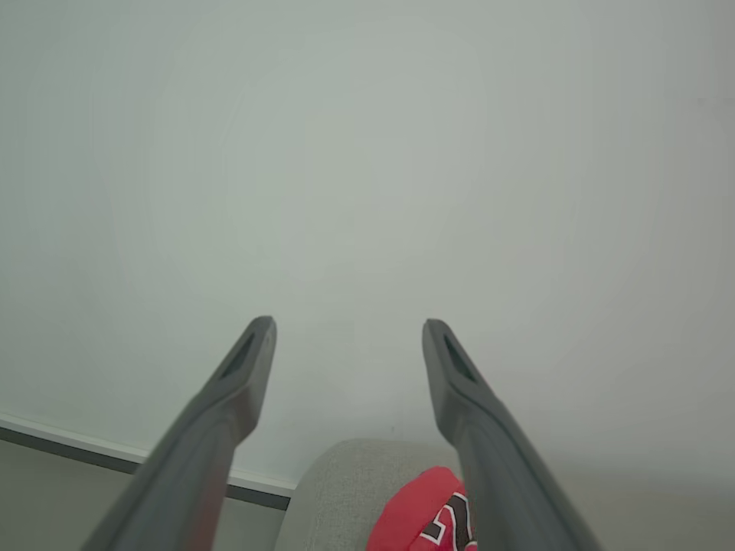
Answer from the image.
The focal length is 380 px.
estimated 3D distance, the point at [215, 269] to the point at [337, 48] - 349 millimeters
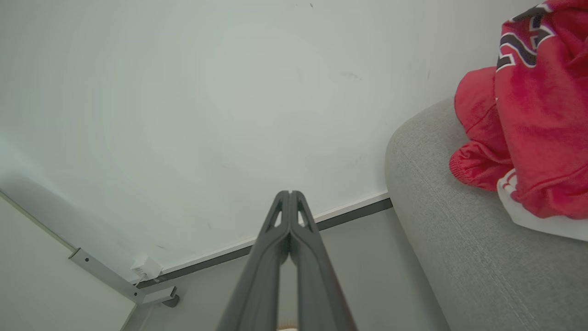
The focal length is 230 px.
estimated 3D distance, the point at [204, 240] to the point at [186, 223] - 97 millimeters
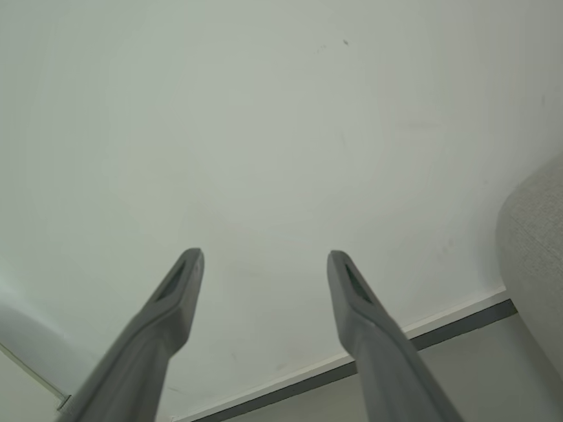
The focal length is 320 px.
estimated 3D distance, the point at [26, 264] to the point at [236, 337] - 573 millimeters
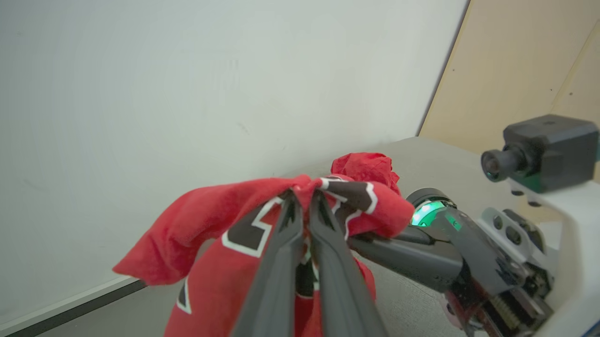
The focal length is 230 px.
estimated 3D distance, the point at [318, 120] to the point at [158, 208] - 569 millimeters
